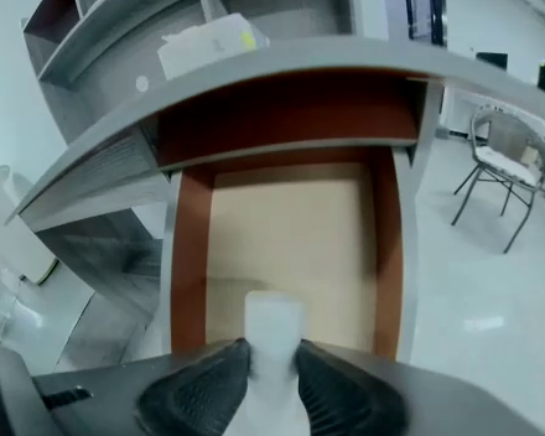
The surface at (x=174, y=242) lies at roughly 14.0 centimetres from the camera.
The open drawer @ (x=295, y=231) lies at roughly 17.4 centimetres from the camera.
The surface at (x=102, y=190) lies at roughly 17.5 centimetres from the camera.
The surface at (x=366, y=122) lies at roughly 11.1 centimetres from the camera.
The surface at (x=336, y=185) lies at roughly 17.8 centimetres from the camera.
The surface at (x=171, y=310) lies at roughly 12.6 centimetres from the camera.
